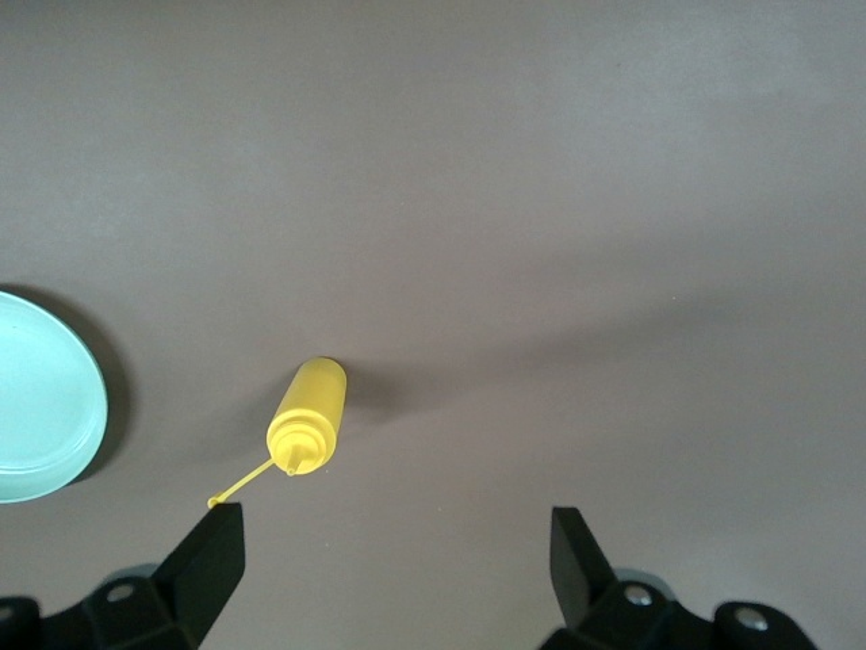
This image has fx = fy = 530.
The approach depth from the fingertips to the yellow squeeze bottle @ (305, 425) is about 18.9 centimetres.
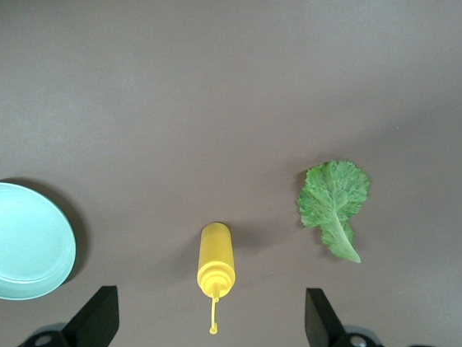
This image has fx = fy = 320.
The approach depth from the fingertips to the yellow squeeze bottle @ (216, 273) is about 21.2 centimetres.
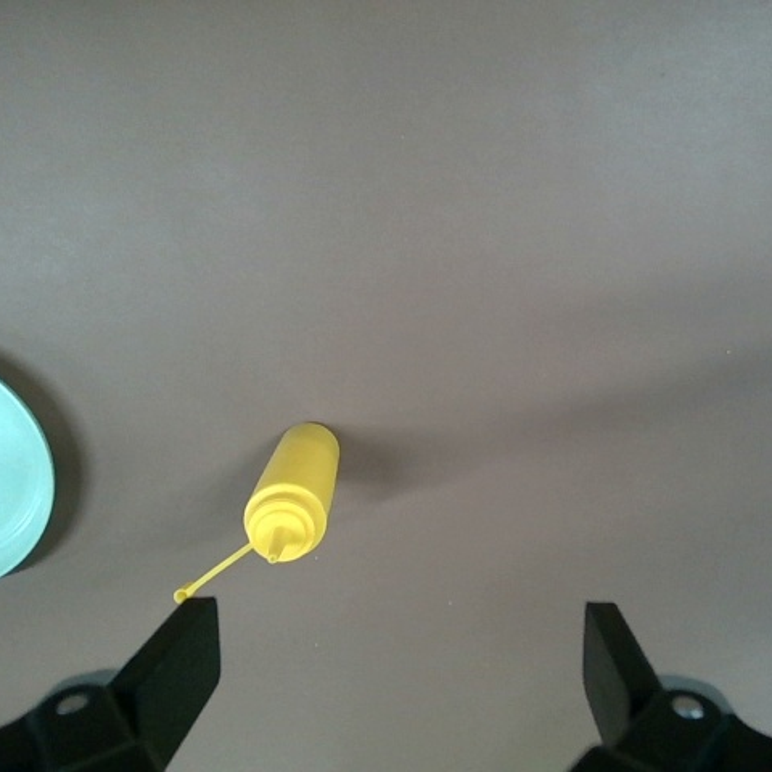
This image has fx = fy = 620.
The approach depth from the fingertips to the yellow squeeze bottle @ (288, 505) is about 19.0 centimetres.
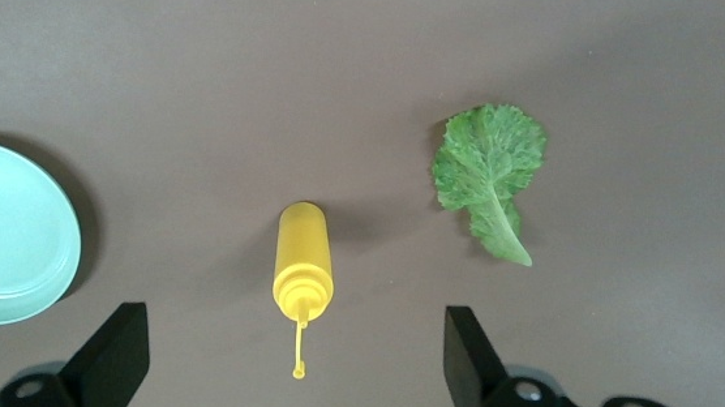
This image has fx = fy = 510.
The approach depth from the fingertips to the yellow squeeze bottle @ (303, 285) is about 21.2 centimetres.
